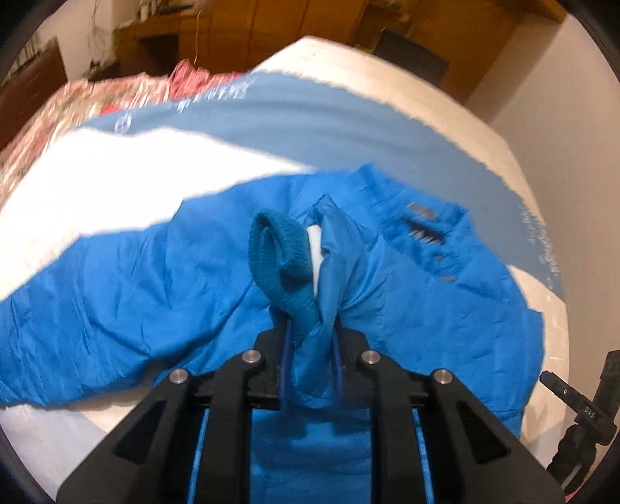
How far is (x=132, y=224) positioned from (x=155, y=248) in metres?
0.073

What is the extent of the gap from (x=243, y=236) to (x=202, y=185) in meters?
0.111

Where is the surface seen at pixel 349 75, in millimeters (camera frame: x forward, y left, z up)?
(499, -104, 488)

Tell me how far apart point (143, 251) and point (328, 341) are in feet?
0.564

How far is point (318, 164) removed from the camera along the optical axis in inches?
11.77

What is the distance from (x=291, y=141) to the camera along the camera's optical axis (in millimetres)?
307

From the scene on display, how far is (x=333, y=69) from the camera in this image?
19.37 inches

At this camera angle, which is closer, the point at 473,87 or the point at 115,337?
the point at 115,337

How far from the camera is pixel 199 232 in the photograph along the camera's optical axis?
185mm

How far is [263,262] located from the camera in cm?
10.9

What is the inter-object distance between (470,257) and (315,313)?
27.8cm

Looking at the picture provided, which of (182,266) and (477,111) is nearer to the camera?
(182,266)

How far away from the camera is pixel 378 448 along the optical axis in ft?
0.141

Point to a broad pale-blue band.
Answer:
[310, 120]

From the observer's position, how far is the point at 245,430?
0.049 m

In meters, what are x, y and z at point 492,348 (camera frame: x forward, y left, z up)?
(0.228, -0.241, -0.123)

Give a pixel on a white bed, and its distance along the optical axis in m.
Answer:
(136, 171), 0.230 m

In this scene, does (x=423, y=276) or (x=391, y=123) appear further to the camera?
(x=391, y=123)

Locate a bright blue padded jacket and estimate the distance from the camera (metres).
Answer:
[407, 279], 0.211 metres

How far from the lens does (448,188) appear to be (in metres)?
0.368
